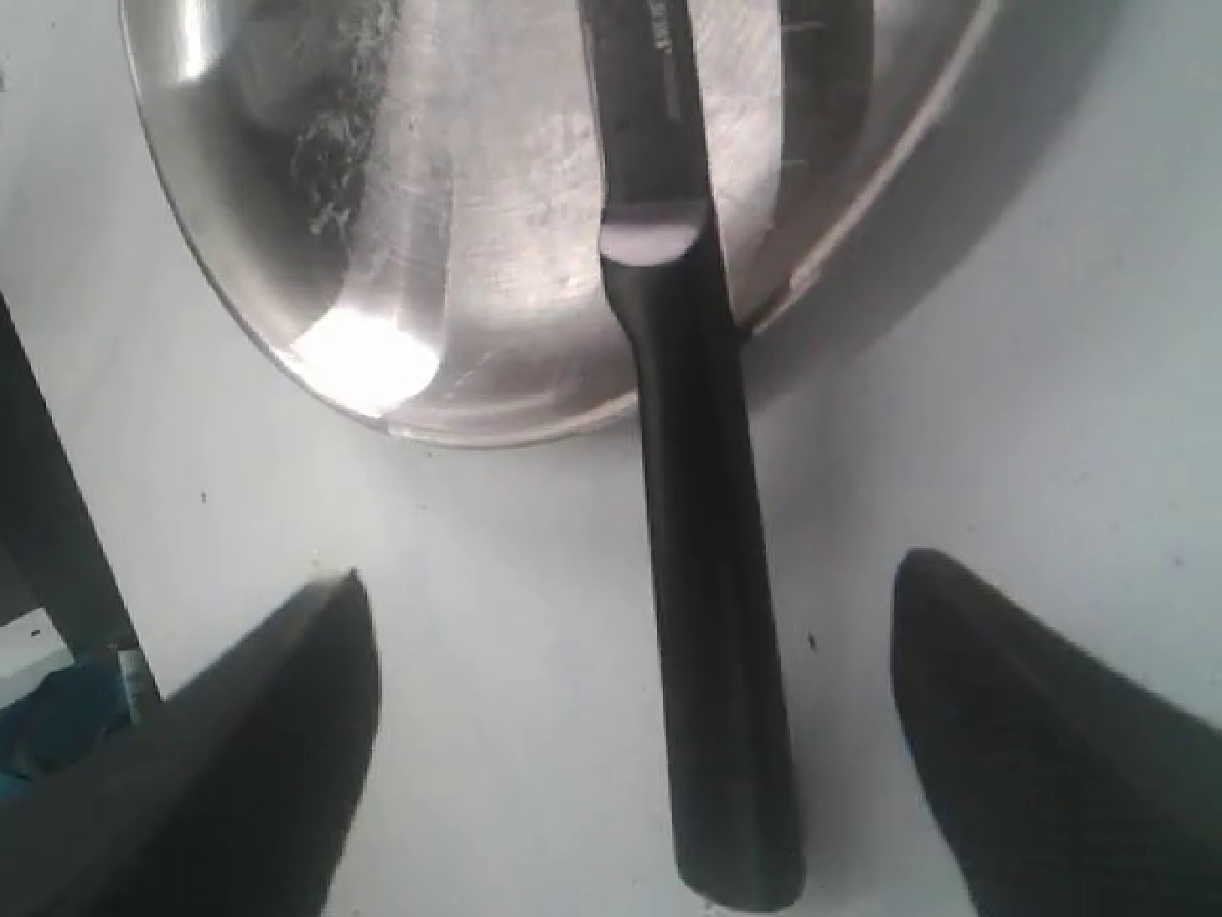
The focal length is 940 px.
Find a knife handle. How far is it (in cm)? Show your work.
Location: (732, 822)
Opposite edges: (653, 566), (765, 552)
Apparent size = √((765 − 653)² + (566 − 552)²) = 113 px
Real size ≈ 1.6 cm
Depth = focal length × real size ÷ apparent size = 940 × 1.6 ÷ 113 = 13.3 cm
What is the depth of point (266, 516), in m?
0.261
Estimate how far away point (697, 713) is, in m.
0.132
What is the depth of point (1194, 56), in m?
0.123
